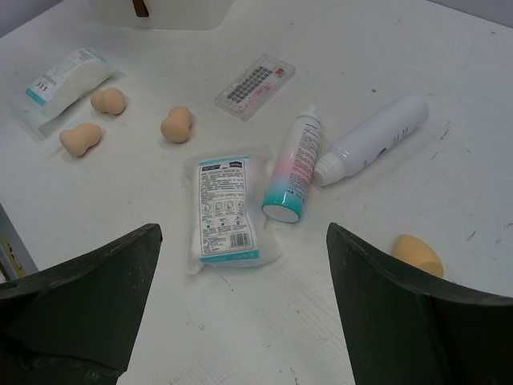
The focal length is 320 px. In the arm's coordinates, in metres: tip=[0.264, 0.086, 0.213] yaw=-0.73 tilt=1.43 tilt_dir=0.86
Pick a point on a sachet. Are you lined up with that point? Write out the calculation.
Sachet: at (226, 208)
Going straight down, the gripper lands at: (276, 313)
Gap right in the image ≈ -0.047 m
Gap up in the image ≈ 0.099 m
Image right, in the arm's axes = (cos(yaw), sin(yaw)) = (cos(-0.73), sin(-0.73)) = (0.745, -0.667)
Image up, in the arm's axes = (-sin(yaw), cos(yaw)) = (0.667, 0.745)
Move = gap right × image right + gap up × image up = -0.047 × (0.745, -0.667) + 0.099 × (0.667, 0.745) = (0.031, 0.105) m
New position = tip + move = (0.264, 0.086) + (0.031, 0.105) = (0.295, 0.191) m
Length of the move = √(0.031² + 0.105²) = 0.109 m
Lined up (within 0.02 m)? 0.109 ≥ 0.02, so no
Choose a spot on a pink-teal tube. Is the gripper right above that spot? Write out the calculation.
Pink-teal tube: at (292, 168)
Going straight down, the gripper lands at: (276, 313)
Gap right in the image ≈ 0.026 m
Gap up in the image ≈ 0.144 m
Image right, in the arm's axes = (cos(yaw), sin(yaw)) = (cos(-0.73), sin(-0.73)) = (0.745, -0.667)
Image up, in the arm's axes = (-sin(yaw), cos(yaw)) = (0.667, 0.745)
Move = gap right × image right + gap up × image up = 0.026 × (0.745, -0.667) + 0.144 × (0.667, 0.745) = (0.115, 0.090) m
New position = tip + move = (0.264, 0.086) + (0.115, 0.090) = (0.379, 0.176) m
Length of the move = √(0.115² + 0.090²) = 0.146 m
Lined up (within 0.02 m)? 0.146 ≥ 0.02, so no
